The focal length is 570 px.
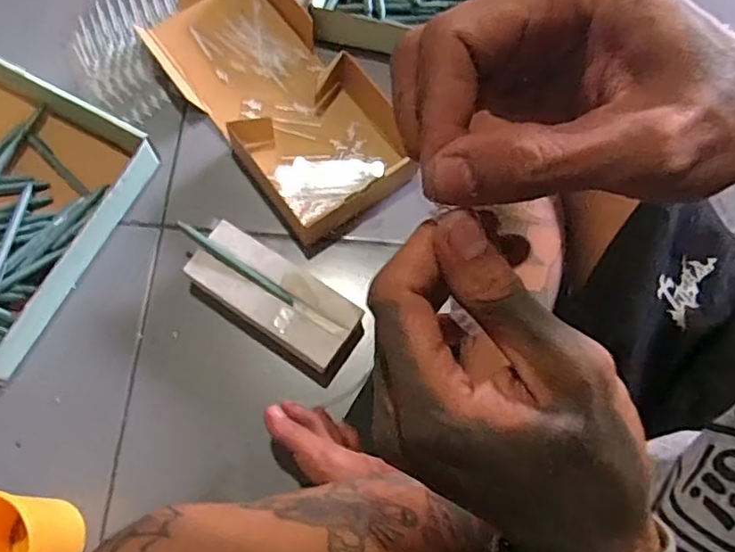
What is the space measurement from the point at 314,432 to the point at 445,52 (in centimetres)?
38.7

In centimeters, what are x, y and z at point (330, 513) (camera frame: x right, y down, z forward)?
(-2.1, 13.2, 31.1)

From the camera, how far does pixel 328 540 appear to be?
28.9cm

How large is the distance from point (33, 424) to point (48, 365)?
0.063 metres

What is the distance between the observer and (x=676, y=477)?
0.376 m

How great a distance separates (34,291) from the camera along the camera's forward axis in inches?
22.83

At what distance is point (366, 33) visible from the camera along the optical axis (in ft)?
2.293

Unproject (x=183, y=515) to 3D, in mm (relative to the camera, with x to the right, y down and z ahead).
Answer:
(-94, 122, 278)

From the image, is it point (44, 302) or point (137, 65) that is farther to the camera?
point (137, 65)

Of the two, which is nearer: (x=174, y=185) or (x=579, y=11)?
(x=579, y=11)

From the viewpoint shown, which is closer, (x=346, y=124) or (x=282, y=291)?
(x=282, y=291)

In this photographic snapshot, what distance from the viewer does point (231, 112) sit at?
68.3 centimetres

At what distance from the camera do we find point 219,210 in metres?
0.657

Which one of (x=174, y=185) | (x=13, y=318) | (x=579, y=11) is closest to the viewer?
(x=579, y=11)

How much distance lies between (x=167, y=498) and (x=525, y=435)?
0.434 meters

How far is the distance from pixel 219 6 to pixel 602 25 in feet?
2.127

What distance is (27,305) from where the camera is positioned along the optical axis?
1.886 ft

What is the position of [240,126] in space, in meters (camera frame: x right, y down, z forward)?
(-0.142, -0.163, 0.630)

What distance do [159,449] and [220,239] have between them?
21.9 cm

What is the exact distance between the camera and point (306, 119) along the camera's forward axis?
687 millimetres

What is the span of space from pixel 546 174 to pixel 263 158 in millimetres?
525

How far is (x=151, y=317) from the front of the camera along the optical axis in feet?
1.908

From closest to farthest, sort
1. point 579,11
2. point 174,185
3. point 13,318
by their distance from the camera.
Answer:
point 579,11 < point 13,318 < point 174,185
